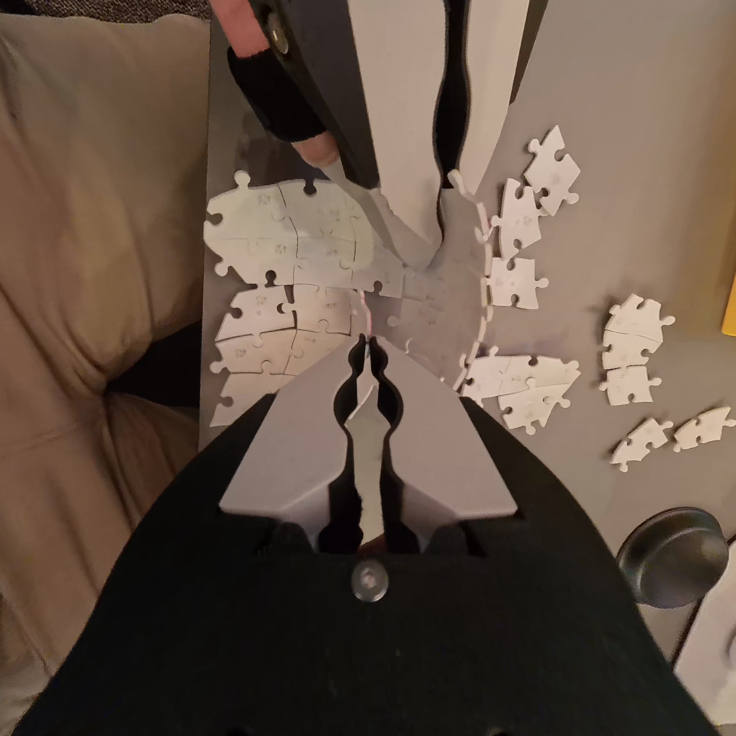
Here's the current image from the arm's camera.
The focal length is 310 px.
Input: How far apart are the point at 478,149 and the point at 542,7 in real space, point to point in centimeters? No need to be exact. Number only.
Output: 4
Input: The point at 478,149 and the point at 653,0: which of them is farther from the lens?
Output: point at 653,0
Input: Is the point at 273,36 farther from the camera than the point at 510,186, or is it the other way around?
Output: point at 510,186
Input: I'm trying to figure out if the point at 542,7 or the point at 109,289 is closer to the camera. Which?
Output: point at 542,7
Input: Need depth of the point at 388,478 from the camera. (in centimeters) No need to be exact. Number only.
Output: 7
